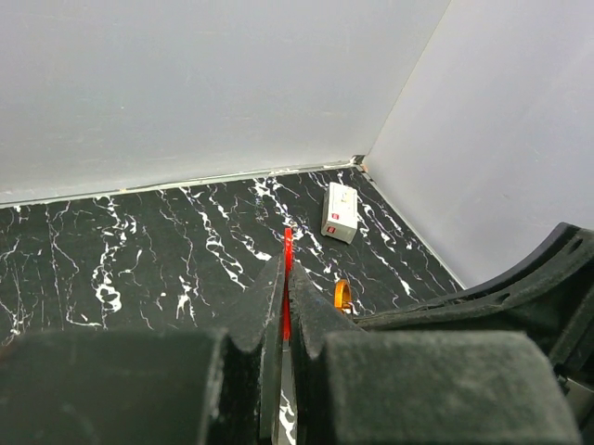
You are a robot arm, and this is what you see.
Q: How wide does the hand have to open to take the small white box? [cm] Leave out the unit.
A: 6
